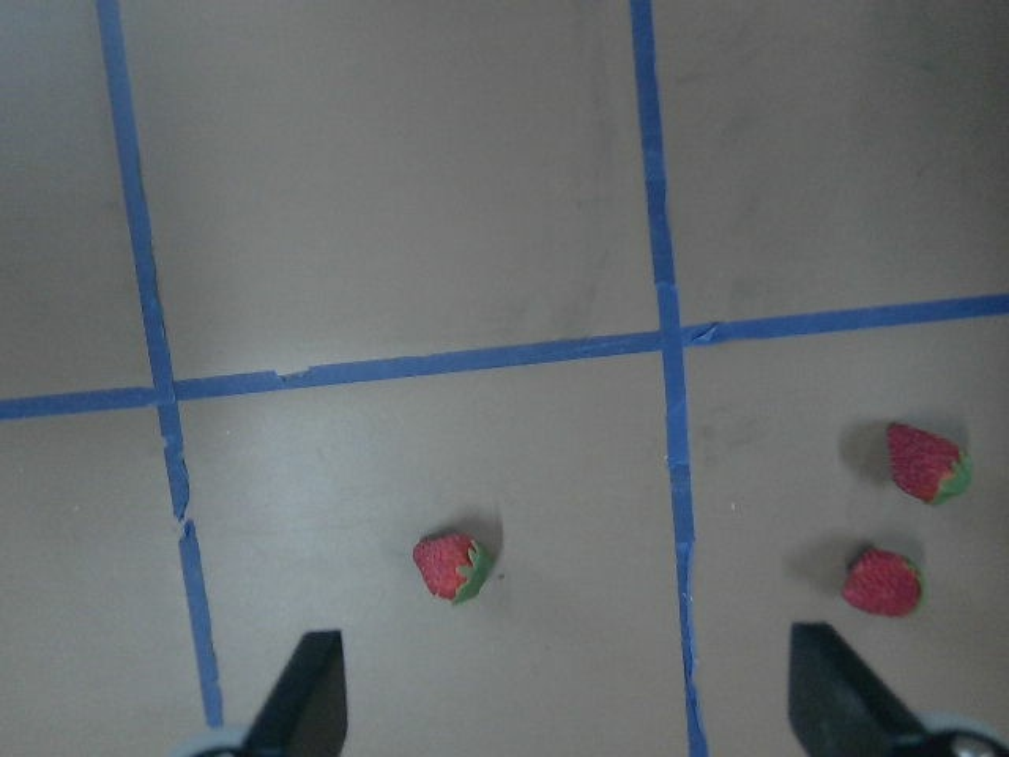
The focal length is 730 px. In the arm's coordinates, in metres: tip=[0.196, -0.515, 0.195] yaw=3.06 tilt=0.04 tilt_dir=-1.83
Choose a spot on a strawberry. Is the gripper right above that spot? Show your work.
Strawberry: at (930, 466)
Going straight down, the gripper lands at: (533, 474)
Offset right in the picture ~ 0.179 m
Offset up in the picture ~ 0.005 m
Picture right, in the arm's axes = (cos(yaw), sin(yaw)) = (cos(3.06), sin(3.06)) = (-0.997, 0.082)
Picture up, in the arm's axes = (-sin(yaw), cos(yaw)) = (-0.082, -0.997)
Move = offset right * picture right + offset up * picture up = 0.179 * (-0.997, 0.082) + 0.005 * (-0.082, -0.997) = (-0.179, 0.010) m
Goal = tip + move = (0.196, -0.515) + (-0.179, 0.010) = (0.017, -0.505) m
Length of the move = sqrt((-0.179)**2 + 0.010**2) = 0.179 m
Lined up (within 0.02 m)? 0.179 >= 0.02, so no
